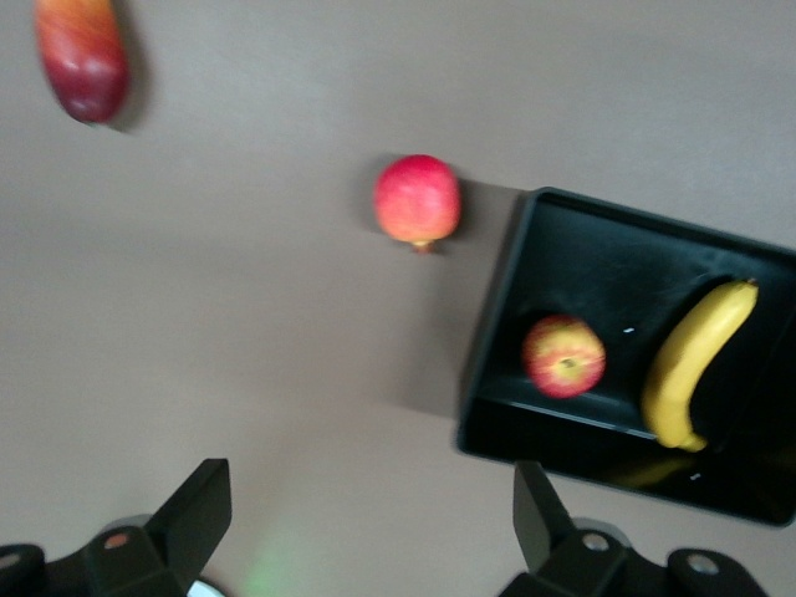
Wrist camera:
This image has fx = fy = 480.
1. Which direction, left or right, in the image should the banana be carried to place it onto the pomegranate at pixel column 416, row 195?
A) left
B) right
A) left
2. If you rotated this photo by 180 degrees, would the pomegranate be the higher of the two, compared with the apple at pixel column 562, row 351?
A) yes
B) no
B) no
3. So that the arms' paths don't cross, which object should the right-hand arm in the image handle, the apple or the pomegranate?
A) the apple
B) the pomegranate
A) the apple
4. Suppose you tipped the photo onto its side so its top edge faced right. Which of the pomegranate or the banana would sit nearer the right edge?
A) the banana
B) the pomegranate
B) the pomegranate
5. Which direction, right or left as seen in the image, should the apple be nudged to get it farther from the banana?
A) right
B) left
B) left
